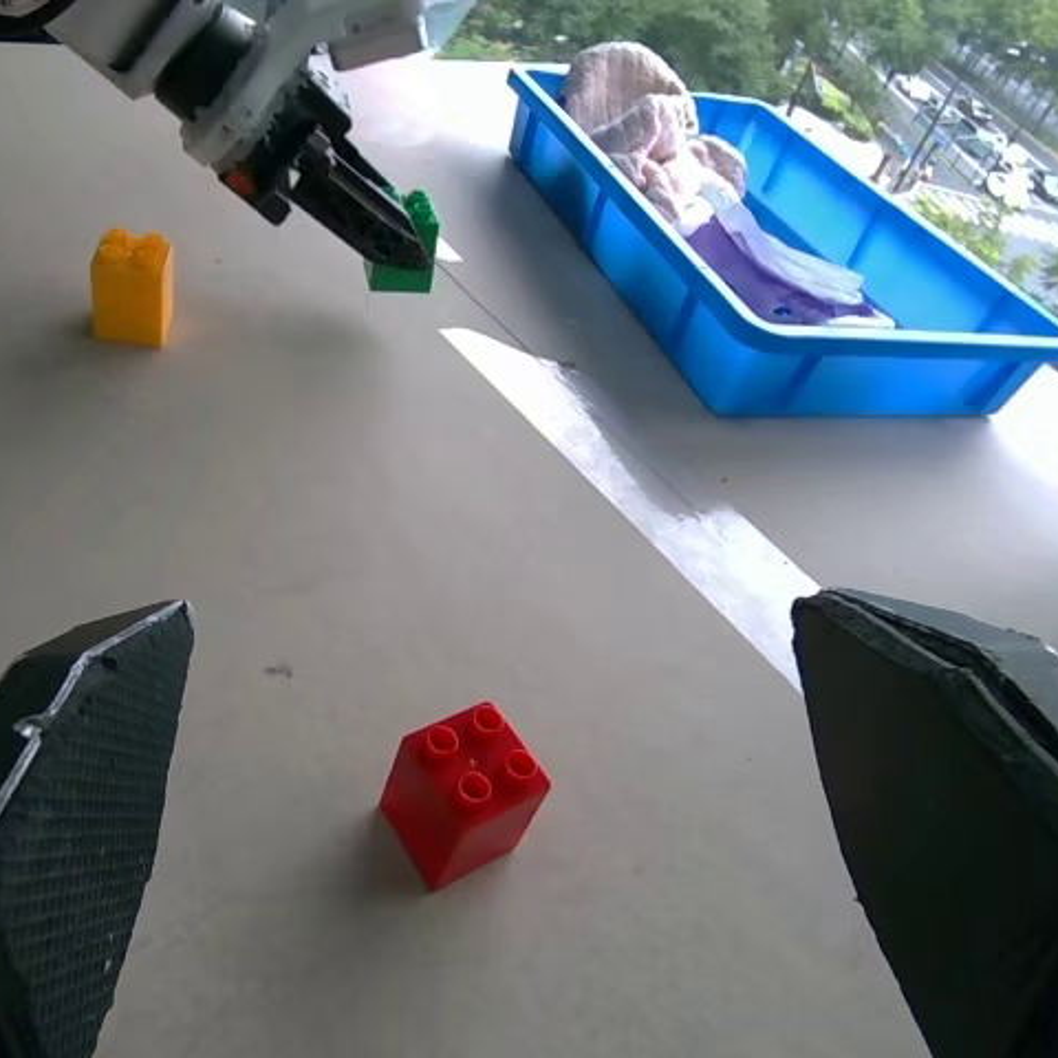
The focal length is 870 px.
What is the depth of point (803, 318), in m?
0.51
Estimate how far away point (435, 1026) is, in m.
0.21
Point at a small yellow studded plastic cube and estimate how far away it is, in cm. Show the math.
Location: (133, 265)
Edge pixels: (132, 236), (132, 342)
Span in the image = 342 − 236 = 106 px
True span ≈ 4.6 cm
Depth = focal length × true span / span in the image = 870 × 4.6 / 106 = 37.8 cm
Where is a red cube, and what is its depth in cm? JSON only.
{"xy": [466, 787], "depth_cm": 22.6}
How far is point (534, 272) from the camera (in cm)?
53.4
